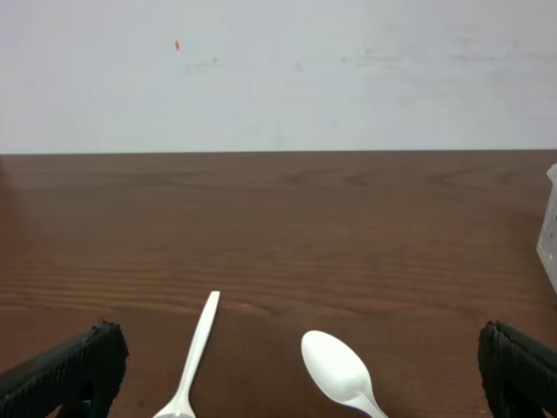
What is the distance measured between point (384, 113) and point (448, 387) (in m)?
0.414

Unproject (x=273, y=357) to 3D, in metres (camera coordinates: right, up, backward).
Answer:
(-0.004, -0.115, -0.292)

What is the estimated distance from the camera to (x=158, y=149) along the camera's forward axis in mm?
649

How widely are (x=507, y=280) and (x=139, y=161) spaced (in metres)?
0.544

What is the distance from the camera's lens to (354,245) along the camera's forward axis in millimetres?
402

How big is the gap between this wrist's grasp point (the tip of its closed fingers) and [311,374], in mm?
189

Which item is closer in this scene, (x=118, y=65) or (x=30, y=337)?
(x=30, y=337)

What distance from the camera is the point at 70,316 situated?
344mm

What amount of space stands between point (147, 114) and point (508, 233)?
21.40 inches

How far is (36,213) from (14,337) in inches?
8.82

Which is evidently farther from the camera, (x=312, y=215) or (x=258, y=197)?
(x=258, y=197)

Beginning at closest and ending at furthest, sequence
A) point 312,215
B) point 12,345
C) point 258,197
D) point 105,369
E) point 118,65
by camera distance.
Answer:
point 105,369 < point 12,345 < point 312,215 < point 258,197 < point 118,65

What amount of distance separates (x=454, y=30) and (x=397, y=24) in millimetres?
77

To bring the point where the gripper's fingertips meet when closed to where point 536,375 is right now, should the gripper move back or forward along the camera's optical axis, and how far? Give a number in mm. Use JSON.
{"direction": "back", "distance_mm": 25}

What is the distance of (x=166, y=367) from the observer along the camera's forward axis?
292mm

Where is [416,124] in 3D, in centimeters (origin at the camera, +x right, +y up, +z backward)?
(21.2, 13.0, -57.1)

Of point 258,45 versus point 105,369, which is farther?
point 258,45

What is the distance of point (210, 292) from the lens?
1.176ft

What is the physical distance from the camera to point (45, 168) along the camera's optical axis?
62.4 cm

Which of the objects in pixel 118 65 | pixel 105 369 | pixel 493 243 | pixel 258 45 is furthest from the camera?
pixel 118 65

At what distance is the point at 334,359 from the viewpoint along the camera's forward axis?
0.899 feet

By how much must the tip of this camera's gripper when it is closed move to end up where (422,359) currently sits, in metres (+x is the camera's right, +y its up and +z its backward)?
(0.106, -0.080, -0.184)

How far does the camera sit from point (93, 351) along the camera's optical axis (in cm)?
8.6

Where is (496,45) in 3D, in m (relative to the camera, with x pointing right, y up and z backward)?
(0.299, 0.224, -0.499)

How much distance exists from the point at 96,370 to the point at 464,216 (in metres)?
0.437

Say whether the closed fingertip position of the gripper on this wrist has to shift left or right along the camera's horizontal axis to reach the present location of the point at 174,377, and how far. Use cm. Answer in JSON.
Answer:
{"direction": "left", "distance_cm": 8.1}

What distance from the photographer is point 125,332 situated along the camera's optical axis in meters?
0.324
